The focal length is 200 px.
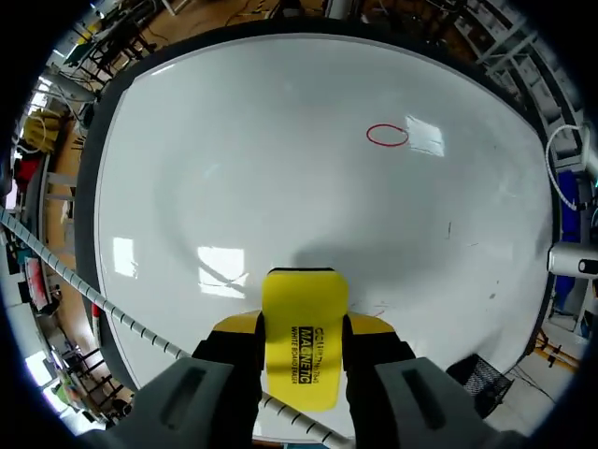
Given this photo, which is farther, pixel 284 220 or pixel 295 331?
pixel 284 220

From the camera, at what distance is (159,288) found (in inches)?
6.41

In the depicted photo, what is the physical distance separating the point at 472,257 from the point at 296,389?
21.8 centimetres

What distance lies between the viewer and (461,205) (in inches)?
6.29

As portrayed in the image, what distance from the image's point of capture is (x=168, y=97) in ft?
0.518

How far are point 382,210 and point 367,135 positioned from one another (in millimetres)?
71

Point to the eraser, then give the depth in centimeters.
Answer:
(303,298), 9.6 centimeters

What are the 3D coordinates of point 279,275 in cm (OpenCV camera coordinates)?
(-1.2, 2.3, 9.8)

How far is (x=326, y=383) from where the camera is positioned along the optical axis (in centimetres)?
8.8

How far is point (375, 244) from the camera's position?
0.530ft

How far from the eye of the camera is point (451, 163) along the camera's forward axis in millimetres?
159

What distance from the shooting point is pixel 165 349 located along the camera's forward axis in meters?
0.165

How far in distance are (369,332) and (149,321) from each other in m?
0.243

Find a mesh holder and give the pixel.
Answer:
(487, 374)

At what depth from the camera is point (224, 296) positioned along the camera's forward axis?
0.535 ft

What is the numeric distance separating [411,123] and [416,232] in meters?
0.111

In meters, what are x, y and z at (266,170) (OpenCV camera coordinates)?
(-0.031, -0.049, 0.160)

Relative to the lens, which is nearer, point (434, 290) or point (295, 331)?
point (295, 331)
